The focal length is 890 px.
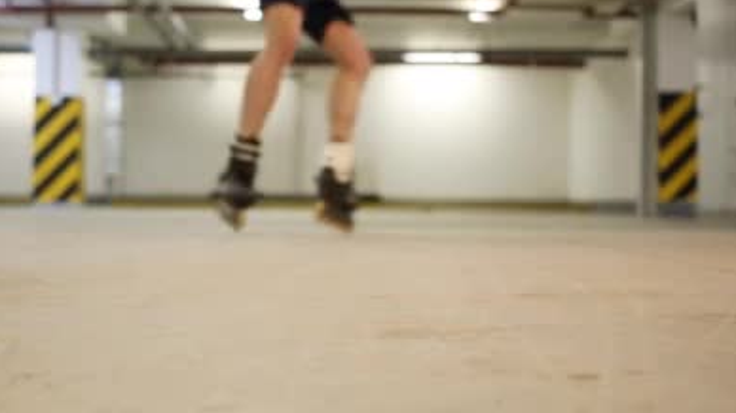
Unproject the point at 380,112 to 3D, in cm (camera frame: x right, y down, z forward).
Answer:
(23, -183, 1735)

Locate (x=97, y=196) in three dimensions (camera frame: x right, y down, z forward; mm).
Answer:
(-5084, -194, 16398)

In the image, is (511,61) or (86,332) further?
(511,61)

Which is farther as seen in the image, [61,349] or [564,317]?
[564,317]

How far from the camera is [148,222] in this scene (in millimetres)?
4498

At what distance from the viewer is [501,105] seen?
17593 mm

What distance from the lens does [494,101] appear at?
17564 millimetres

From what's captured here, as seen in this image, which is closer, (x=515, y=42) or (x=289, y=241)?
(x=289, y=241)

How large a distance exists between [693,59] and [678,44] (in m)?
0.31

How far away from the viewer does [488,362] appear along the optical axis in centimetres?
83

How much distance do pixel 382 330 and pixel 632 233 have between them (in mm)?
3216

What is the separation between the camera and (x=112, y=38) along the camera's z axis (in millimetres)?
16011

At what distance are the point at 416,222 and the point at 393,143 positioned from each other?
1250 centimetres

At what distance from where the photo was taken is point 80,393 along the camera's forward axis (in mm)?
665

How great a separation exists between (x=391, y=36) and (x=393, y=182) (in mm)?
2857

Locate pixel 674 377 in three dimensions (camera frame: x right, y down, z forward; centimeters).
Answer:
(26, 14, 77)

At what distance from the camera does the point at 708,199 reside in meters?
9.50

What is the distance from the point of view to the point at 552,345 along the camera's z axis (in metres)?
0.93

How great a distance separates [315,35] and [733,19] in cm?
623

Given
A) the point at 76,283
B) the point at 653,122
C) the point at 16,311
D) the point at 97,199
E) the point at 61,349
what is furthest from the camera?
the point at 97,199

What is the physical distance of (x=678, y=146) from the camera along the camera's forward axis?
12.0 m

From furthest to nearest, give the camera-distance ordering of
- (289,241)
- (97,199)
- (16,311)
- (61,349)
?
(97,199), (289,241), (16,311), (61,349)

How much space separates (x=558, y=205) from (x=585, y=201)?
0.49m
